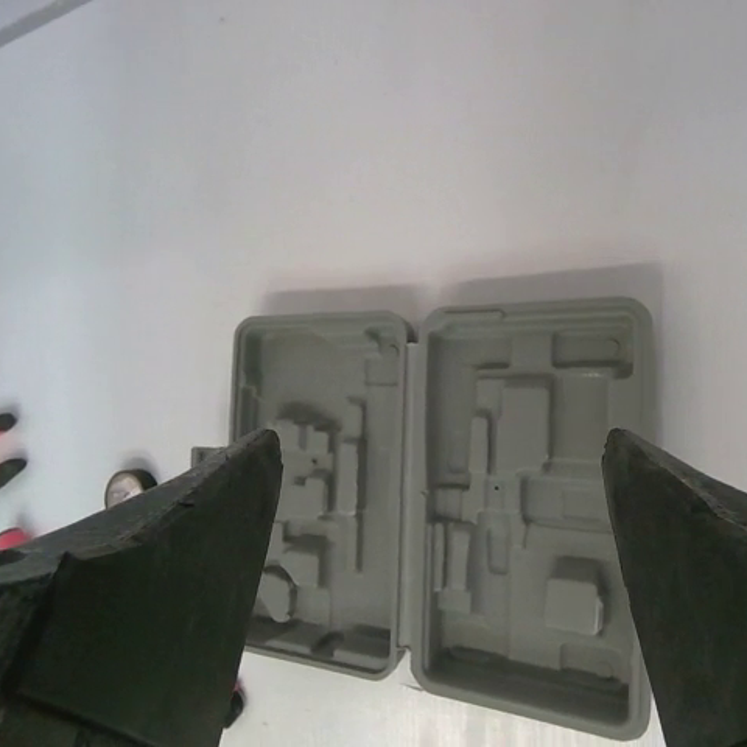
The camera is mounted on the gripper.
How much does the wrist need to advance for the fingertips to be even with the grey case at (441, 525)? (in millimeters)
61 mm.
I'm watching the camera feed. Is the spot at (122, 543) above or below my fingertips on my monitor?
Below.
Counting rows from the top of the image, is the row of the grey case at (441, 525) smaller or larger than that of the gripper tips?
Larger.
